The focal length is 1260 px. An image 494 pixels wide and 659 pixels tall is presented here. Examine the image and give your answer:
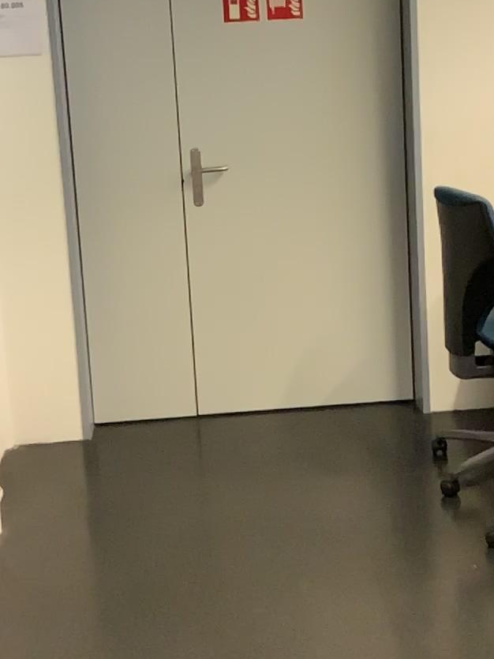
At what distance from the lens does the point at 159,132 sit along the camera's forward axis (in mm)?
4889

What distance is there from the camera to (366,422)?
16.3ft

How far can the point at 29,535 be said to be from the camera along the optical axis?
4.04 m

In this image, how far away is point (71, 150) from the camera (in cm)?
482

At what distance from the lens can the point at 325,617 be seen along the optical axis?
3.41m

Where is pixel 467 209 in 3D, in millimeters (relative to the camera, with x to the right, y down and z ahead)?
(714, -388, 4045)

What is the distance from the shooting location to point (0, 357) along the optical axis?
4603 mm

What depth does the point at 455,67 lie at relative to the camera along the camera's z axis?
4.71m

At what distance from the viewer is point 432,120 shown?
4738 mm

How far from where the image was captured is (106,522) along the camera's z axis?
4.11 meters
